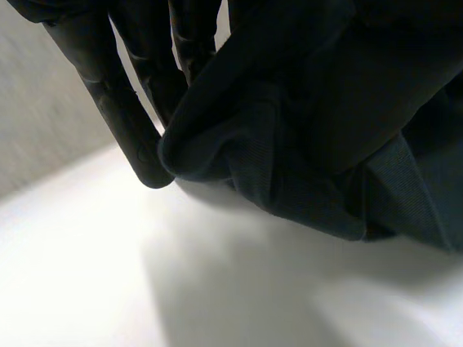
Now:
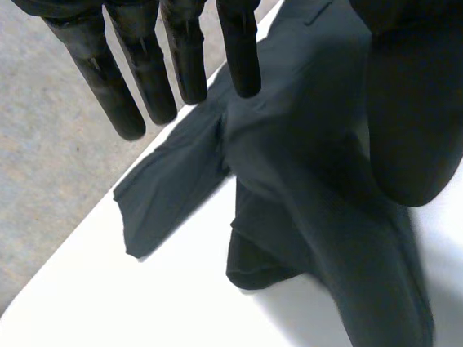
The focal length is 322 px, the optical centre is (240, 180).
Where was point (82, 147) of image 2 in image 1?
[61, 109]
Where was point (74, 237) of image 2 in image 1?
[12, 201]
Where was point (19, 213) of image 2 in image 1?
out of view
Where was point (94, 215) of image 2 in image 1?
[44, 186]
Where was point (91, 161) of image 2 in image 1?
[65, 127]
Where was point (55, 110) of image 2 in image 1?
[47, 59]
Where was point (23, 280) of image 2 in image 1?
out of view
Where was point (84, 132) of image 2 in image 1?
[69, 94]
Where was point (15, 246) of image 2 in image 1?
out of view
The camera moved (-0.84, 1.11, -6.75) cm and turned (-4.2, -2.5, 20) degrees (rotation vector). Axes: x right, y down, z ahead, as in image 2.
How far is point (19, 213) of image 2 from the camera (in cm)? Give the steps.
Match in image 1: out of view, so can't triangulate
Estimated depth ≈ 60.3 cm
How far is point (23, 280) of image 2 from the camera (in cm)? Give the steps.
Match in image 1: out of view, so can't triangulate
Estimated depth ≈ 62.9 cm
